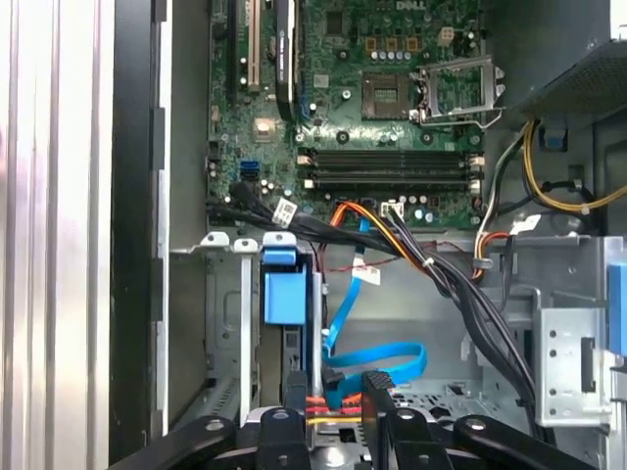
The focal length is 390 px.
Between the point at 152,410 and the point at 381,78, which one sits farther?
the point at 381,78

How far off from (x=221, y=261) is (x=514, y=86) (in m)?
0.287

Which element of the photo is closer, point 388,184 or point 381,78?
point 388,184

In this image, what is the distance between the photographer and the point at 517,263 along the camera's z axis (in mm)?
284

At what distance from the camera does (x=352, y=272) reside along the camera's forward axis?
31.0cm

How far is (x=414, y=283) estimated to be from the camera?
363 mm

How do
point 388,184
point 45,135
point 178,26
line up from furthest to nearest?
point 45,135
point 388,184
point 178,26

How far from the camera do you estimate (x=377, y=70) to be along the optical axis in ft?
1.140

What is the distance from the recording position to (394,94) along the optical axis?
1.137 ft

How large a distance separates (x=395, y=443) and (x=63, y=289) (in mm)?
371

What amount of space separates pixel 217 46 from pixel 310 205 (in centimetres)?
16.7

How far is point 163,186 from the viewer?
0.195 metres

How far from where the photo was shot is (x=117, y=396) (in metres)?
0.187

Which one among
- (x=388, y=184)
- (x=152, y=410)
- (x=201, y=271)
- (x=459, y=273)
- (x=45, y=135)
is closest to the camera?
(x=152, y=410)

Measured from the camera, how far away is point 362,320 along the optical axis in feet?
1.188

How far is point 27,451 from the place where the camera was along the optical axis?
0.362 meters

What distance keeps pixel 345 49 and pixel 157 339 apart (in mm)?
290

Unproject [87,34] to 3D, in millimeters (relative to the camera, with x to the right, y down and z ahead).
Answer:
(-216, -198, 371)

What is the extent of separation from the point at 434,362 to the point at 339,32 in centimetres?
31.4

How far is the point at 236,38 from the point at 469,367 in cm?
36.7

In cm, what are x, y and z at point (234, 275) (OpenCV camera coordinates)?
(-7.1, 3.3, 36.0)

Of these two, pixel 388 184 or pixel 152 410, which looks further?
pixel 388 184

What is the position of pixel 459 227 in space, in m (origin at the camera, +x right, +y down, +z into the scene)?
(0.133, -0.011, 0.347)
